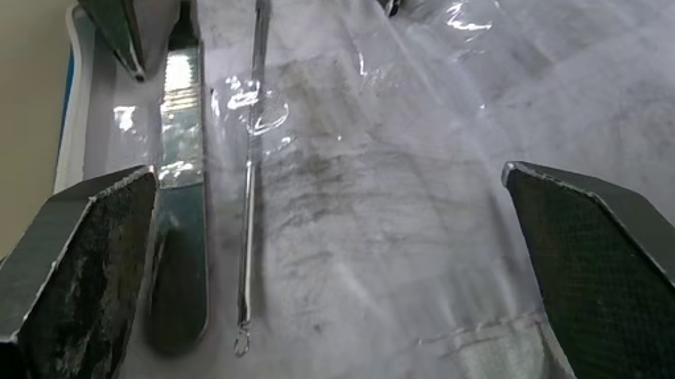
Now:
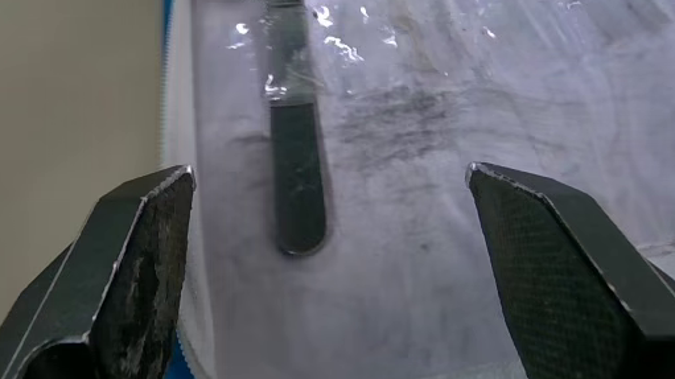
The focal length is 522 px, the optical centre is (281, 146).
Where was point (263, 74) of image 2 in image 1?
[155, 156]
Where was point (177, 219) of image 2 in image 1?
on the gripper
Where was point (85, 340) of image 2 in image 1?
on the gripper
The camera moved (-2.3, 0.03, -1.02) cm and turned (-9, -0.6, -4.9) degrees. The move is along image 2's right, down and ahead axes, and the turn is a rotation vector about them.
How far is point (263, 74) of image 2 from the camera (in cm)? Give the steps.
Same point in image 1: (155, 156)
Lens distortion: small
With the camera's turn undone = (155, 156) rotated by (9, 0.6, 4.9) degrees = (163, 63)
Parallax in x = 163 - 263 = -100 px
Pixels from centre = 163 - 281 = -118 px
Depth = (focal length × move right - pixels from centre × move ahead) / parallax = (522 × (-2.3) - (-118) × (-1.02)) / (-100) = (-1200.6 - 120.36) / (-100) = -1320.96 / (-100) = 13.2 cm
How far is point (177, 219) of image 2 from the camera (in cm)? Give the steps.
Same point in image 1: it moves with the camera, so can't triangulate
Estimated depth ≈ 9.4 cm
